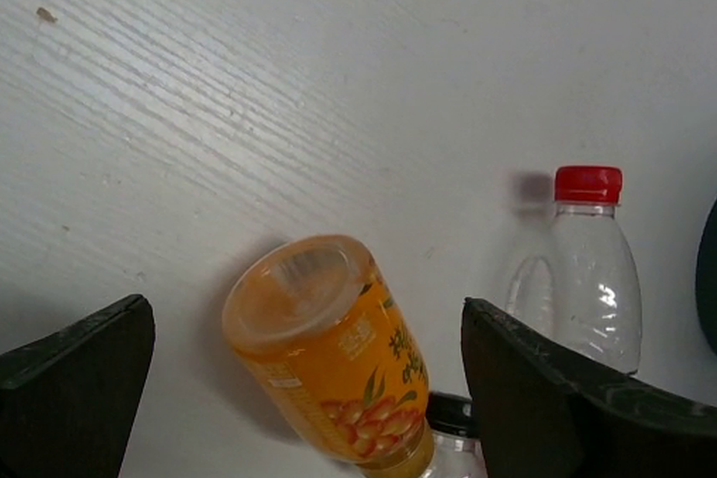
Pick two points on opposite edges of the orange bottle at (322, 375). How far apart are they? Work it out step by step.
Actual size ≈ 5.7 cm
Edges: (273, 401), (409, 331)
Apparent size = √((409 - 273)² + (401 - 331)²) = 153 px
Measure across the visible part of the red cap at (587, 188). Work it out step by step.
Actual size ≈ 1.8 cm
Edges: (587, 203), (589, 166)
Apparent size = √((589 - 587)² + (203 - 166)²) = 37 px
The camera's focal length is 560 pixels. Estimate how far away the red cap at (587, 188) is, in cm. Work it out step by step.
Depth = focal length × actual size / apparent size = 560 × 1.8 / 37 = 27.2 cm
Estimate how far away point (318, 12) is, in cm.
24.6
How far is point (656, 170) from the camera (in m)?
0.352
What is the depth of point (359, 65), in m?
0.257
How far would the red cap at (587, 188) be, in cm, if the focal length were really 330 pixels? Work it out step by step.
Depth = focal length × actual size / apparent size = 330 × 1.8 / 37 = 16.1 cm
